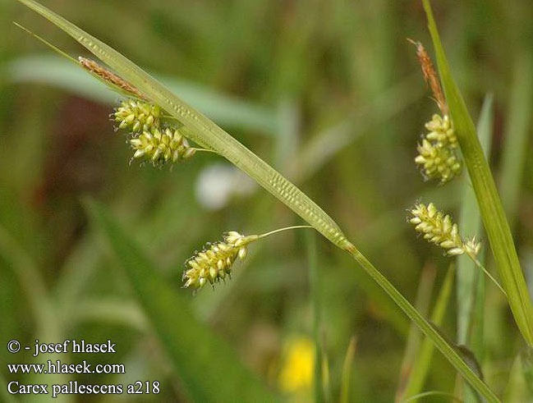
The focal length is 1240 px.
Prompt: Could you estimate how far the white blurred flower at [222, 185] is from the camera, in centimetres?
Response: 35.8 cm.

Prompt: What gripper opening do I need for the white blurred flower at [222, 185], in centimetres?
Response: 1.2 cm.

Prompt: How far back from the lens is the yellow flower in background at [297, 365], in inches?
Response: 11.1 in.

